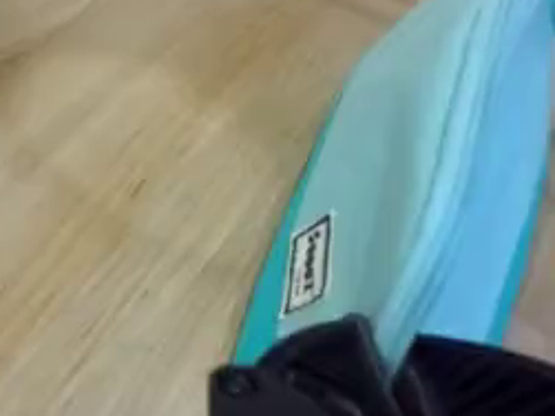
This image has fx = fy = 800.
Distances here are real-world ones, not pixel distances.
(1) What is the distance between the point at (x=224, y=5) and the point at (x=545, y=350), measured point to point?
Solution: about 220 mm
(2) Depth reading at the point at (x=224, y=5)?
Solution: about 403 mm
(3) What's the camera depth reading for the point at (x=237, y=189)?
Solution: about 322 mm
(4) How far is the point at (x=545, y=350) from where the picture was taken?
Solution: about 304 mm
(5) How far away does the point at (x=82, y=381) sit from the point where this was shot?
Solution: about 249 mm
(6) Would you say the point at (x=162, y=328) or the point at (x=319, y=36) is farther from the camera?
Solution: the point at (x=319, y=36)
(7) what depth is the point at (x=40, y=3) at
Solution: about 372 mm
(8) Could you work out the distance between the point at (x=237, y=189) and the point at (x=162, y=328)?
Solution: about 74 mm
